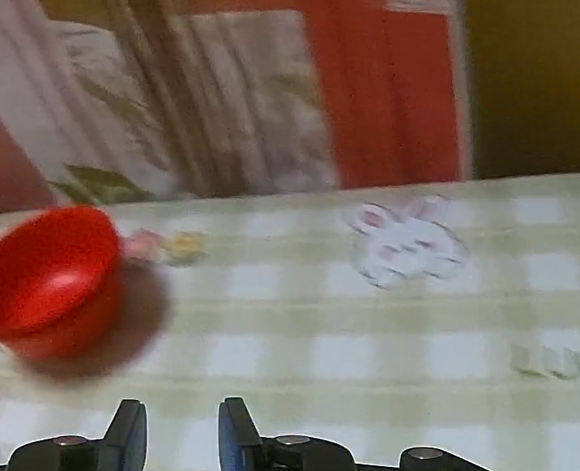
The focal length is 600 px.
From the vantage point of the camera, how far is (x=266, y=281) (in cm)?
41.0

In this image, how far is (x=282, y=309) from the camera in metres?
0.388

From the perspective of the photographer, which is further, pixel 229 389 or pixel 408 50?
pixel 408 50

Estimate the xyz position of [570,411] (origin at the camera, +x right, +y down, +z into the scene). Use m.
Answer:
(0.155, 0.090, 0.293)

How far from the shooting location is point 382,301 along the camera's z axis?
37.8cm

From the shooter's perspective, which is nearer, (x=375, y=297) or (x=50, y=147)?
(x=375, y=297)

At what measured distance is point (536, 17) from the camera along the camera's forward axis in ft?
1.339

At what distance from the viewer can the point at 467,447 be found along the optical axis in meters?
0.292

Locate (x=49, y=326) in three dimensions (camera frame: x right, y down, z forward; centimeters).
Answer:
(-14.0, 5.3, 33.4)

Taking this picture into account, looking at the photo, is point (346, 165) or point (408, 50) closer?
point (408, 50)

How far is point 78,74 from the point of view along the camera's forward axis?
0.464 meters

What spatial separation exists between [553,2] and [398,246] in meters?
0.219

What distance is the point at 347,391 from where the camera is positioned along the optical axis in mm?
333

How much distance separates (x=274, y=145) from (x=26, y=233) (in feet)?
0.694

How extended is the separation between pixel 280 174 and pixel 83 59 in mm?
192

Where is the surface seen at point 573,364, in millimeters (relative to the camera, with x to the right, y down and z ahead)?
(164, 69, 314)

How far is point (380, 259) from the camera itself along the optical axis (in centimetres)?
40.6

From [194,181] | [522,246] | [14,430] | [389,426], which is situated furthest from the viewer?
[194,181]

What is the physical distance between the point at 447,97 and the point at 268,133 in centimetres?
14.8

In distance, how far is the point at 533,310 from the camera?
348 millimetres

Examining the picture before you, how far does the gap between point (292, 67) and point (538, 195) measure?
0.671 feet

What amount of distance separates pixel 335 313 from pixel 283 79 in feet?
0.601

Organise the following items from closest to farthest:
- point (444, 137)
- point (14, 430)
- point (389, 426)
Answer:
point (389, 426)
point (14, 430)
point (444, 137)
